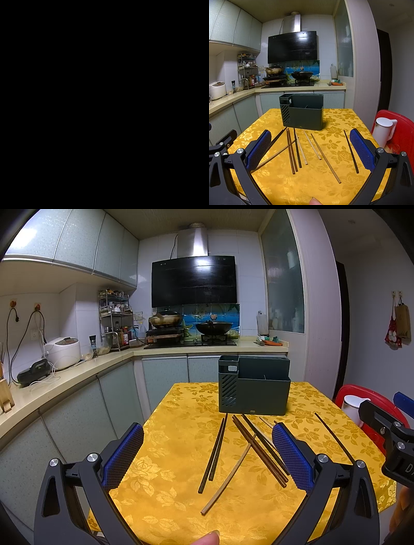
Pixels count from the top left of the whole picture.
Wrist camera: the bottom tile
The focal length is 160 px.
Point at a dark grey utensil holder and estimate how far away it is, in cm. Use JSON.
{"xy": [253, 386], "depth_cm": 43.1}
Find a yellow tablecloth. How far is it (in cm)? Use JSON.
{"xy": [165, 467], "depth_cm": 27.9}
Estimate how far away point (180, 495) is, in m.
0.217
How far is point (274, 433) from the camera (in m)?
0.103
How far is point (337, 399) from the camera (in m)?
0.691
